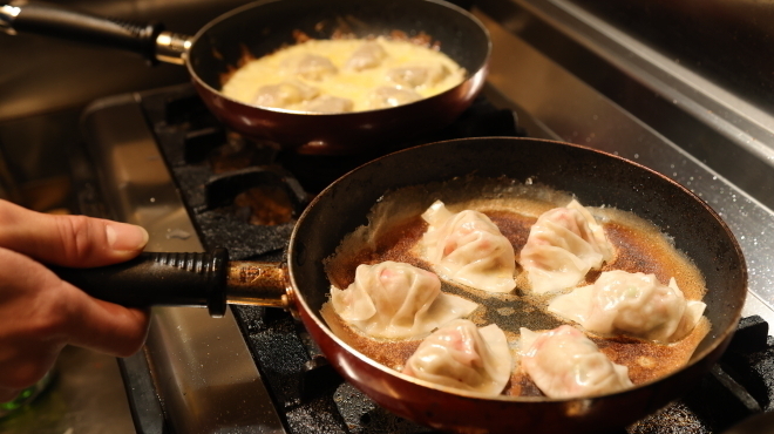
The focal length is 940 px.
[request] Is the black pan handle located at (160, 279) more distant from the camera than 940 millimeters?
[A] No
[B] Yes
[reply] [A]
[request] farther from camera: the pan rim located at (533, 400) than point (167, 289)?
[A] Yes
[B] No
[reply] [B]
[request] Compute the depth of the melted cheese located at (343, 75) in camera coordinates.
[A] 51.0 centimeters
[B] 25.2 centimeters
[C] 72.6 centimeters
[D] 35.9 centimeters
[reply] [C]
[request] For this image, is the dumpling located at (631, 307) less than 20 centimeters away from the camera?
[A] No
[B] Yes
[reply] [A]
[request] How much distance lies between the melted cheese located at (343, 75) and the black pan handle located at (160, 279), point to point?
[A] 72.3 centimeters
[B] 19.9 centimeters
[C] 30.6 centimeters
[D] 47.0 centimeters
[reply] [C]
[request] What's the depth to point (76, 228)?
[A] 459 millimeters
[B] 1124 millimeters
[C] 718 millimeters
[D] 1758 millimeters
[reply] [A]
